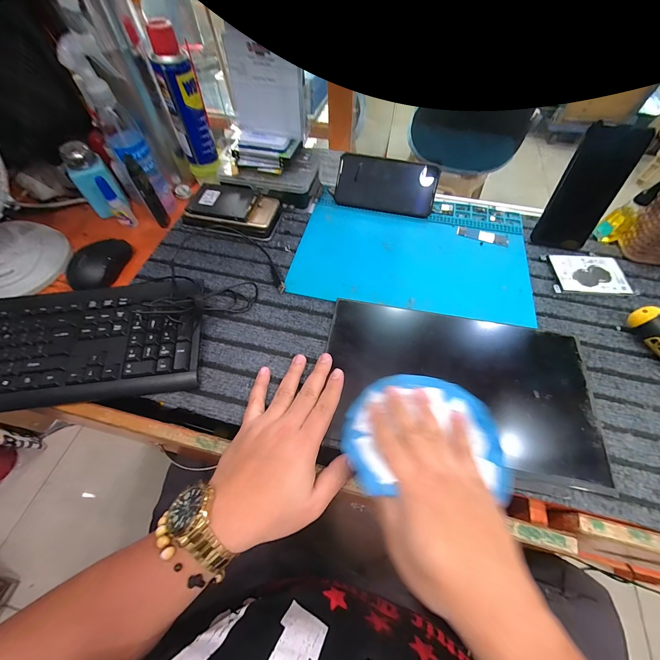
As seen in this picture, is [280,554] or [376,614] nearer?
[376,614]

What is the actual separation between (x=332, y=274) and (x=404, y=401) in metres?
0.21

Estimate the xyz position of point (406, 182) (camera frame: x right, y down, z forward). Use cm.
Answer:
(12.2, -23.7, 47.6)

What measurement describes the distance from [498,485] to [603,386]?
191mm

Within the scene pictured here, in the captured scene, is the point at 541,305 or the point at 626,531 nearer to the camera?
the point at 626,531

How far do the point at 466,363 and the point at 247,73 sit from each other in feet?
1.56

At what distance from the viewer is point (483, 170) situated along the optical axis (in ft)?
3.50

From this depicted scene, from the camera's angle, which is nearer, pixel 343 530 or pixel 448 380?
pixel 448 380

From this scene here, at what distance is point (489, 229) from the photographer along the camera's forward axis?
0.48 m

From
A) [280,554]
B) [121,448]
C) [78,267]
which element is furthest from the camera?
[121,448]

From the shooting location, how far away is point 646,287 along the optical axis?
422 mm

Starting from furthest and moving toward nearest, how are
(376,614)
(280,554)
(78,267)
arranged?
(280,554) → (78,267) → (376,614)

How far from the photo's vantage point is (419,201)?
18.88 inches

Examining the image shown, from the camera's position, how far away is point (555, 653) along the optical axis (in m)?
0.19

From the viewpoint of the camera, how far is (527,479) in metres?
0.30

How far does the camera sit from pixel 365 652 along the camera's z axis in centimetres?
27.5

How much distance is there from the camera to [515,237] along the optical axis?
46.9cm

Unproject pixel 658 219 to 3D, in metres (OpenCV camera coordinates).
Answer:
(0.448, -0.151, 0.405)

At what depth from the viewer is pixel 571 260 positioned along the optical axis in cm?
44.2

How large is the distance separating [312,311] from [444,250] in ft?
0.74

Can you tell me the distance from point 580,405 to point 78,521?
1434 millimetres

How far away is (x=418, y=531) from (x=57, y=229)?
65.0 centimetres

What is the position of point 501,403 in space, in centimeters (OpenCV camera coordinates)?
(19.4, 8.3, 33.5)
